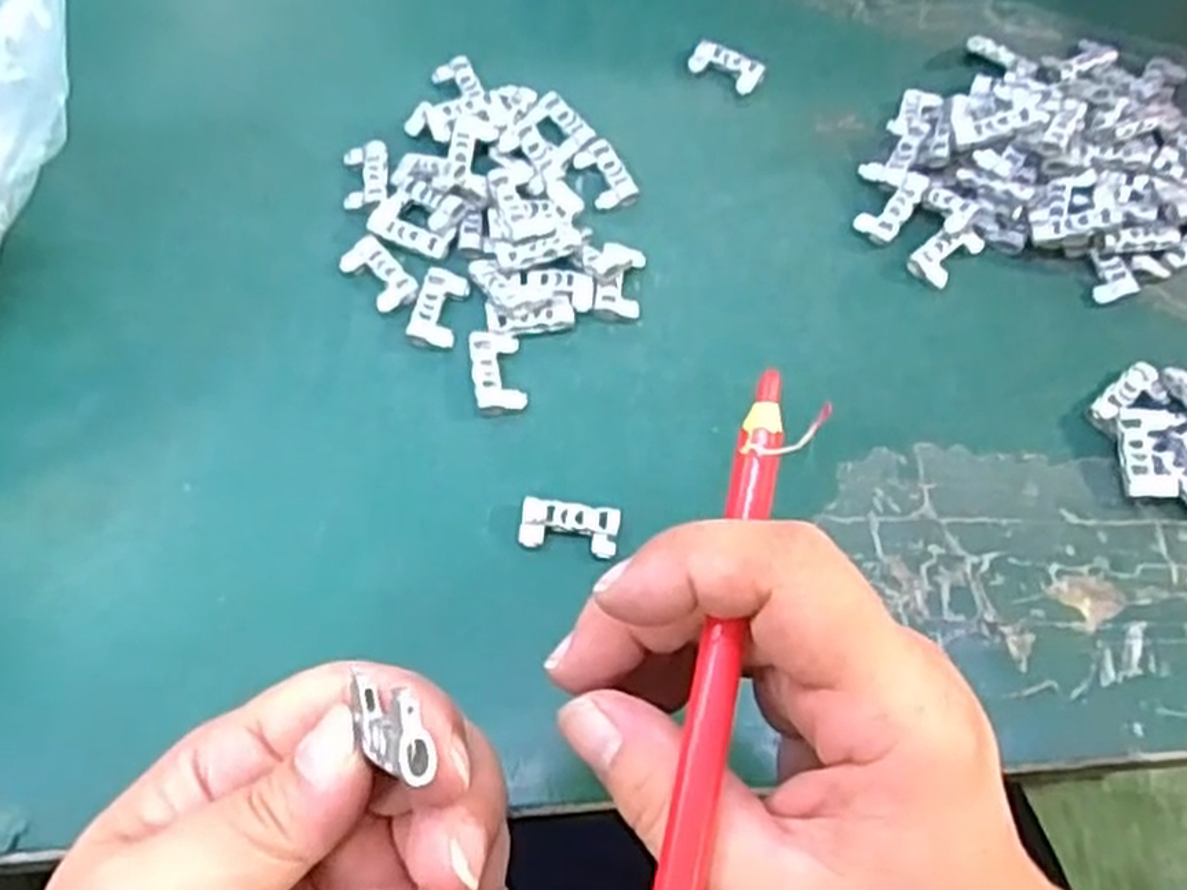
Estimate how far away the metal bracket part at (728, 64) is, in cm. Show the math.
Endpoints: (692, 51), (761, 82)
Actual size ≈ 3.1 cm
Size in the image = √((761 − 692)² + (82 − 51)²) = 76 px
Focal length ≈ 1000 px
Depth = focal length × actual size ÷ size in the image = 1000 × 3.1 ÷ 76 = 40.8 cm
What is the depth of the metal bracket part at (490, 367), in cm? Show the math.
Endpoints: (490, 331), (502, 411)
Actual size ≈ 2.7 cm
Size in the image = √((502 − 490)² + (411 − 331)²) = 81 px
Depth = focal length × actual size ÷ size in the image = 1000 × 2.7 ÷ 81 = 33.3 cm
